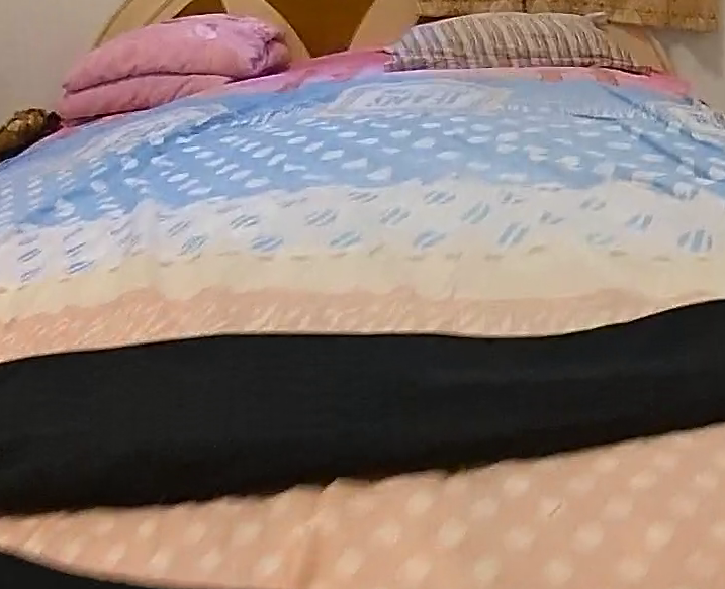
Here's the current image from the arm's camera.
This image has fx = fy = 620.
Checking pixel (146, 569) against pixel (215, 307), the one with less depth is pixel (146, 569).
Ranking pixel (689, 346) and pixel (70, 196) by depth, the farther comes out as pixel (70, 196).
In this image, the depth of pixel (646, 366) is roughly 290 millimeters.
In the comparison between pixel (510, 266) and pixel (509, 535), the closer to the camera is pixel (509, 535).
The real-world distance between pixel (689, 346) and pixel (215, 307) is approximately 314 millimeters.
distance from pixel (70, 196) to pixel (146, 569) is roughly 765 millimeters
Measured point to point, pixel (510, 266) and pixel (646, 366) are 166 millimeters apart.
